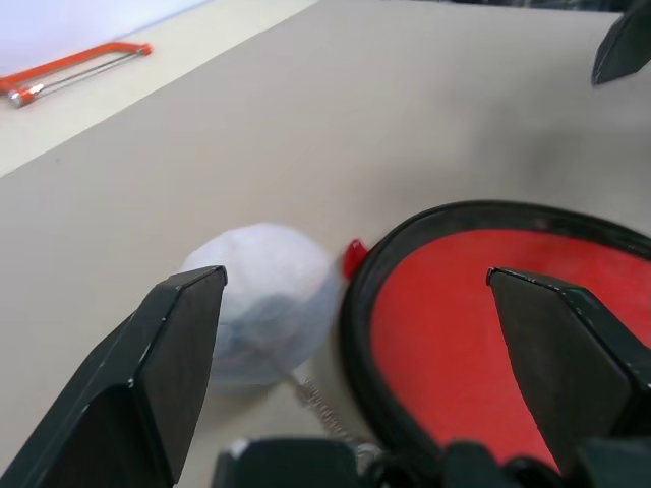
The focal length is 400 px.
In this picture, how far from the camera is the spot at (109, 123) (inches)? about 15.9in
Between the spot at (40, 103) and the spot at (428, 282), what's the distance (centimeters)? about 49.3cm
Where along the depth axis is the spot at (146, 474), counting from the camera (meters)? about 0.065m
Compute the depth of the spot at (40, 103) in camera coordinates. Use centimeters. about 45.8cm
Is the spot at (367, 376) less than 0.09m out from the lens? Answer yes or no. no
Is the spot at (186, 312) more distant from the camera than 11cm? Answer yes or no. no
